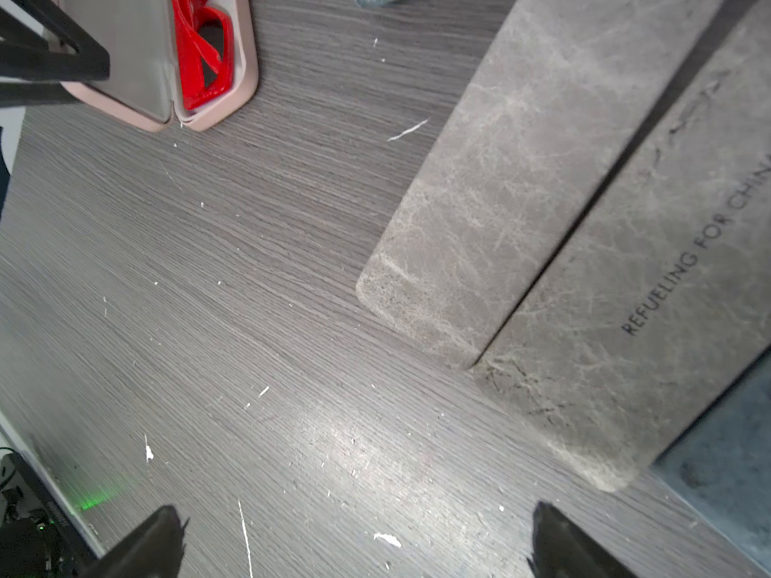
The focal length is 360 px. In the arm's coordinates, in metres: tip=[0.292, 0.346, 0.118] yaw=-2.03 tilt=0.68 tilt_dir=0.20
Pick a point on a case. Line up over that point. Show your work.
Case: at (237, 102)
Going straight down, the gripper lands at: (456, 434)
Gap right in the image ≈ -0.140 m
Gap up in the image ≈ 0.194 m
Image right, in the arm's axes = (cos(yaw), sin(yaw)) = (cos(-2.03), sin(-2.03)) = (-0.443, -0.896)
Image up, in the arm's axes = (-sin(yaw), cos(yaw)) = (0.896, -0.443)
Move = gap right × image right + gap up × image up = -0.140 × (-0.443, -0.896) + 0.194 × (0.896, -0.443) = (0.236, 0.039) m
New position = tip + move = (0.292, 0.346) + (0.236, 0.039) = (0.528, 0.385) m
Length of the move = √(0.236² + 0.039²) = 0.239 m
Lined up before the move (within 0.02 m)? 0.239 ≥ 0.02, so no
